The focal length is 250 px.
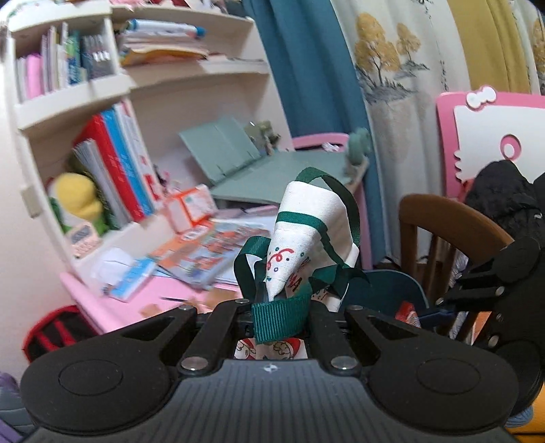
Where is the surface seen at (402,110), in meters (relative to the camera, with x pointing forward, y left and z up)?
(0.905, -0.571, 0.499)

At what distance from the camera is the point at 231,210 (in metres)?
0.720

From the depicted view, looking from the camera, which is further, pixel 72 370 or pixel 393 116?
pixel 393 116

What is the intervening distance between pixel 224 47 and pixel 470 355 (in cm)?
138.9

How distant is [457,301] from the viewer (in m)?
0.149

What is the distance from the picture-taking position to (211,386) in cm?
4.8

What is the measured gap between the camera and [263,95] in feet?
3.774

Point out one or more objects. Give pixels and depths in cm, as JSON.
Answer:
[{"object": "brown wooden chair", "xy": [453, 222], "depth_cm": 35.2}, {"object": "white cloth bag", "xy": [307, 232], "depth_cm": 13.5}]

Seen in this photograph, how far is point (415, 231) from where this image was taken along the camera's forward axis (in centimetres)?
47.9

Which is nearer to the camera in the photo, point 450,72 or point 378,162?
point 450,72

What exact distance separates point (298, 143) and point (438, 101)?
0.715m

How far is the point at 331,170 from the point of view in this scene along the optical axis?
742mm

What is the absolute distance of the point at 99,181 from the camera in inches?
19.52

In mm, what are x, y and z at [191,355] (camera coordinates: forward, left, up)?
(60, 21, -35)

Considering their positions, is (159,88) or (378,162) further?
(378,162)

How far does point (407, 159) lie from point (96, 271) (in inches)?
47.34

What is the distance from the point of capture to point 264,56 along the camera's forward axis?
103.8 cm

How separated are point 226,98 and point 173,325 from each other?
3.853 ft
